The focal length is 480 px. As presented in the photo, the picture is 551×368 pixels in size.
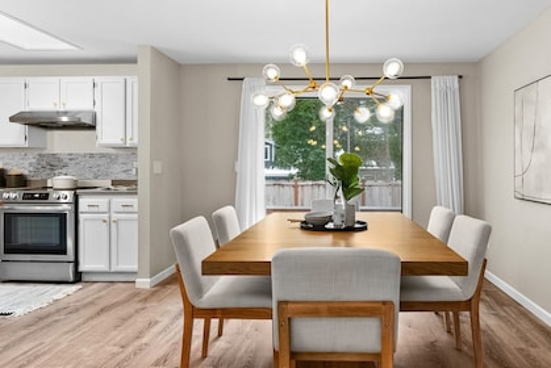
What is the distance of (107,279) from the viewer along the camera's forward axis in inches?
206

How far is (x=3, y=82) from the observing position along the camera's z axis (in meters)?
5.63

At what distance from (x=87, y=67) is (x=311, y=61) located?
8.16 ft

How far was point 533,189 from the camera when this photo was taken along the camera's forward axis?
3.70 metres

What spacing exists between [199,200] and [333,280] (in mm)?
4085

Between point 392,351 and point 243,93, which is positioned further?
point 243,93

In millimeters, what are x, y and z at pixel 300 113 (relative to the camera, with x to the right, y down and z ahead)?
(305, -833, 5709)

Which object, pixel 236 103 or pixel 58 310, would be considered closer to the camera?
pixel 58 310

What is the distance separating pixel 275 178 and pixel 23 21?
2.92m

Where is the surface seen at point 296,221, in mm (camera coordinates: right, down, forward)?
(159, 270, 3514)

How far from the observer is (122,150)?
5781 millimetres

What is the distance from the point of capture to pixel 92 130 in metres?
5.88

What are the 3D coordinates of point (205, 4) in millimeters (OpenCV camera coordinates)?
(-510, -1340, 3663)

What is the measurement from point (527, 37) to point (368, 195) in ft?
8.19

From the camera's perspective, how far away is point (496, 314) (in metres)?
3.72

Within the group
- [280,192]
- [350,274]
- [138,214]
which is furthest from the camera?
[280,192]

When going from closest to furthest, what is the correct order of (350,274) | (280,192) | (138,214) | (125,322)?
(350,274)
(125,322)
(138,214)
(280,192)

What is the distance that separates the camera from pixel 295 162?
5749mm

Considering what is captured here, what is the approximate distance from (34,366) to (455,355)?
2.54m

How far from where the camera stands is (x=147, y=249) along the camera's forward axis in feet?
16.1

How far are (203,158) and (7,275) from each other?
2303 millimetres

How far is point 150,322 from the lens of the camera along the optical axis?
3.81 meters

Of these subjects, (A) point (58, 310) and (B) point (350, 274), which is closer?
(B) point (350, 274)
